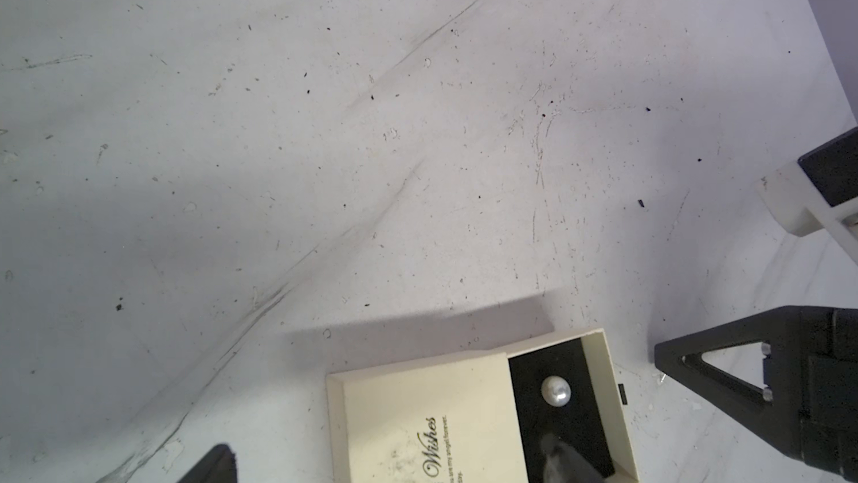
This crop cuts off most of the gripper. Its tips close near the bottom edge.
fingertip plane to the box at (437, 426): 0.051 meters
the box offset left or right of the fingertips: right 0.017 meters
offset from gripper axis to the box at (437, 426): right 0.017 meters, then down 0.048 meters
